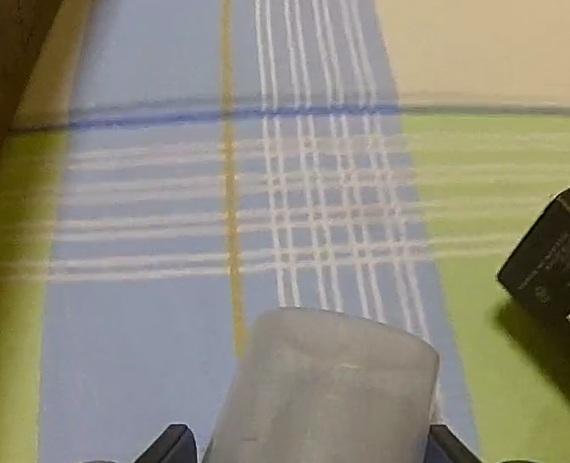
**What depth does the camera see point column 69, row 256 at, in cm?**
23 centimetres

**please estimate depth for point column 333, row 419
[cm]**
14 centimetres

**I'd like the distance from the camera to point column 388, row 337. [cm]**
15 centimetres

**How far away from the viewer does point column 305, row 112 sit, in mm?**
267 millimetres

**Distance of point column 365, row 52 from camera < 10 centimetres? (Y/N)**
N

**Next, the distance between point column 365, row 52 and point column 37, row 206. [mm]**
162 millimetres

